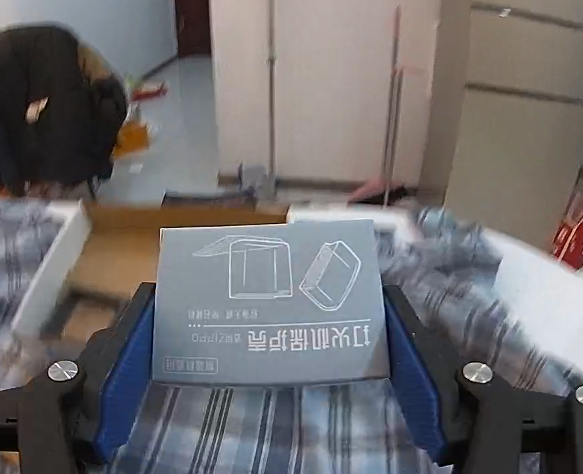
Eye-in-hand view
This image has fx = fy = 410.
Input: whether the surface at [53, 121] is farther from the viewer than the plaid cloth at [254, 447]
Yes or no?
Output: Yes.
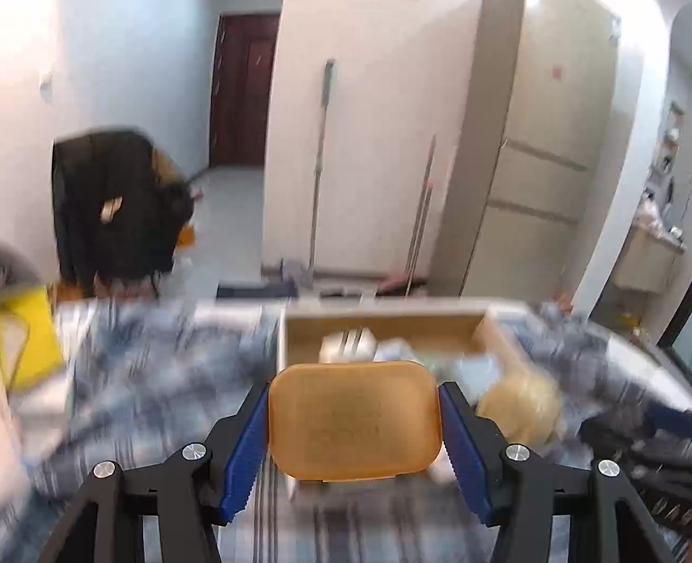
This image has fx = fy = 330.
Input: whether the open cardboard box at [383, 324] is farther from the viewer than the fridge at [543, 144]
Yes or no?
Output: No.
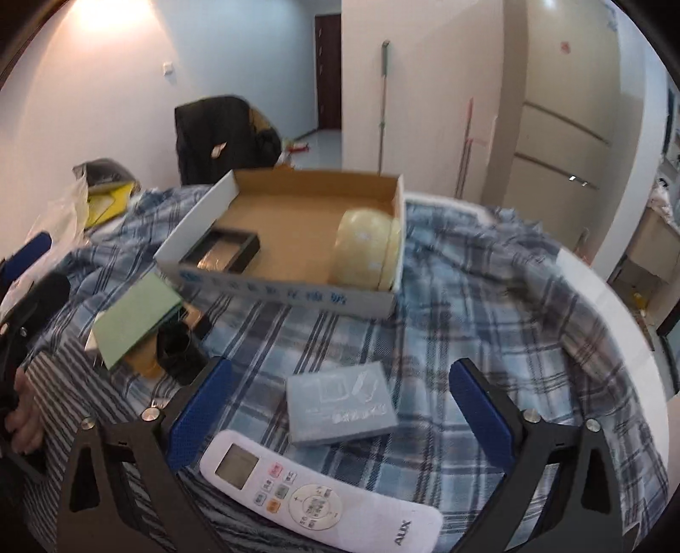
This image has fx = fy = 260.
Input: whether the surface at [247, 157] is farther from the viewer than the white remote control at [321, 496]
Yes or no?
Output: Yes.
